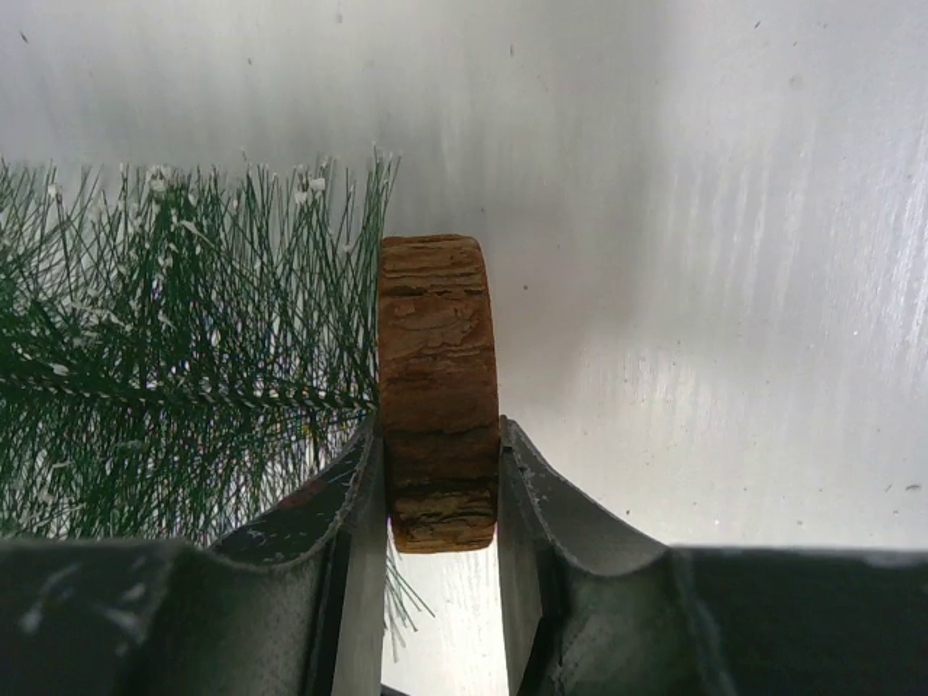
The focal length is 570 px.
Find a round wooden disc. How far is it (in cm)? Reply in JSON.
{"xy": [440, 399], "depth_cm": 12.3}
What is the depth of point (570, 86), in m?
0.156
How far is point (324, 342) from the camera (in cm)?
16.7
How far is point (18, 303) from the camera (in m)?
0.169
